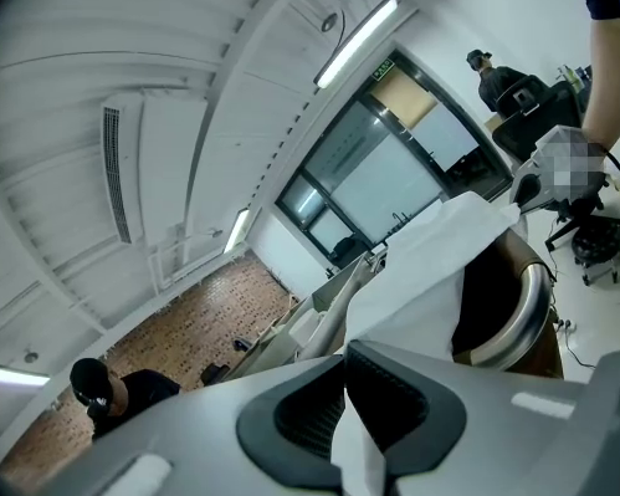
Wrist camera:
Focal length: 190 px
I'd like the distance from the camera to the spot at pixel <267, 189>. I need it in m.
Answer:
3.50 meters
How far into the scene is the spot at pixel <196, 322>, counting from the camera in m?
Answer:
3.20 meters
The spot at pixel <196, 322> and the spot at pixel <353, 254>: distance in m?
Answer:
3.09 meters
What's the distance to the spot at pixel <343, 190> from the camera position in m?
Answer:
3.21 meters
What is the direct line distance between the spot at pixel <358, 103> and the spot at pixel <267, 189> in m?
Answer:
2.16 meters
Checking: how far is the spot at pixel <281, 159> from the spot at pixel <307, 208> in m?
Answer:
1.07 meters
